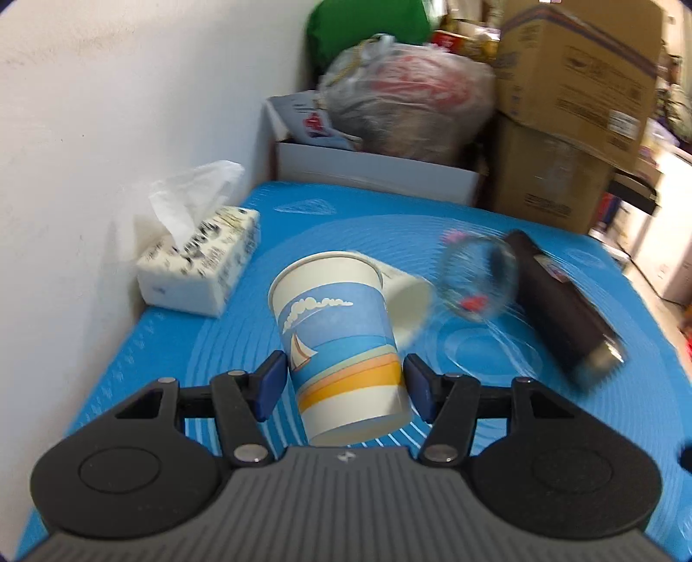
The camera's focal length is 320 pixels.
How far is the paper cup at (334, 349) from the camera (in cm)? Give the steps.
Actual size: about 4.9 cm
Edges: (288, 362), (393, 333)
Size in the image = sqrt((393 - 288)^2 + (362 - 333)^2) = 109 px
Distance = focal length * actual size / size in the image = 320 * 4.9 / 109 = 14.4 cm
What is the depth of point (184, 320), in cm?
28.2
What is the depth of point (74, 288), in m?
0.198
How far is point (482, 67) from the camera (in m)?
0.528
